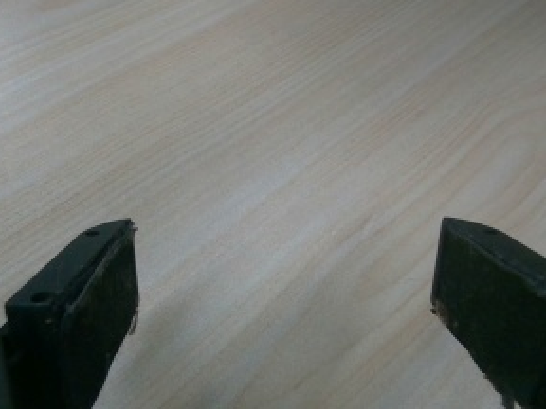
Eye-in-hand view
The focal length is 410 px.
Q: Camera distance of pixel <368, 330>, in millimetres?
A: 124 millimetres
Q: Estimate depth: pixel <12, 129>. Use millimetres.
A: 144 millimetres
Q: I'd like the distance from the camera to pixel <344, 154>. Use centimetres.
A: 15.6 centimetres
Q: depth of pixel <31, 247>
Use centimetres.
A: 12.4 centimetres
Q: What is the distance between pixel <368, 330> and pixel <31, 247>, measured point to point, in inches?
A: 4.2 inches
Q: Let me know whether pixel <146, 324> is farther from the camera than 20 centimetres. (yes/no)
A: No
